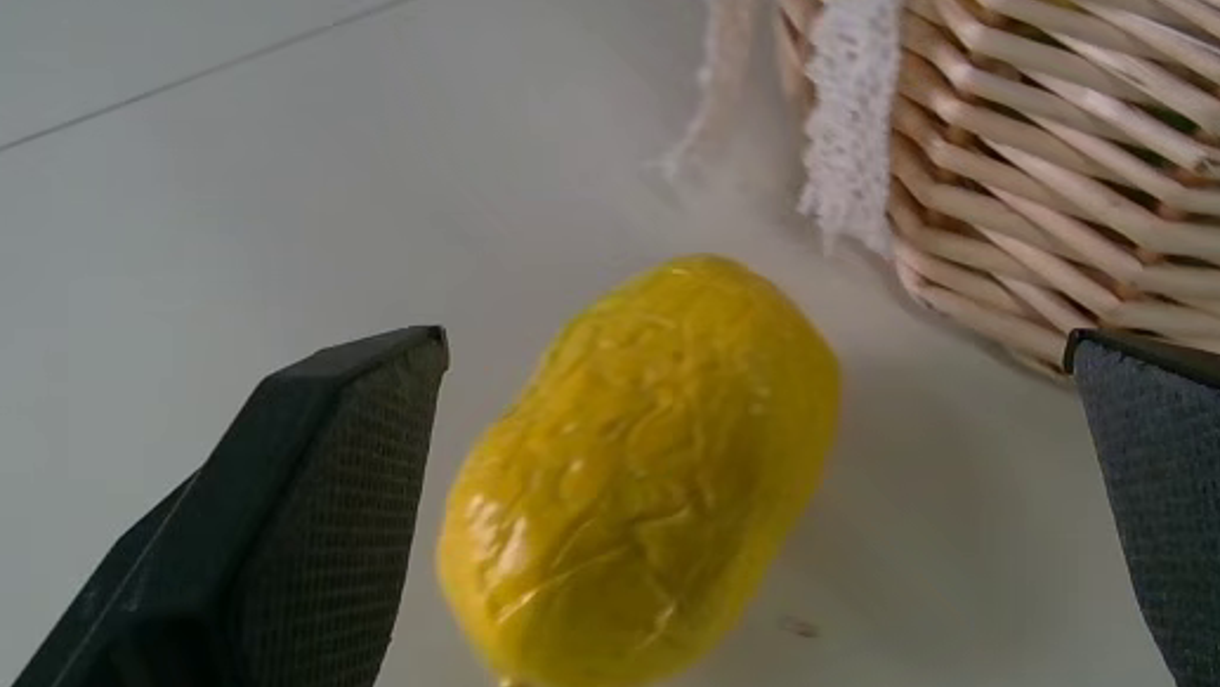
the yellow lemon at (621, 513) broader than 0.02 metres
Format: JSON
=> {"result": true}
Okay, and how long is the yellow lemon at (621, 513)? Give it in m. Format: JSON
=> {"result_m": 0.073}
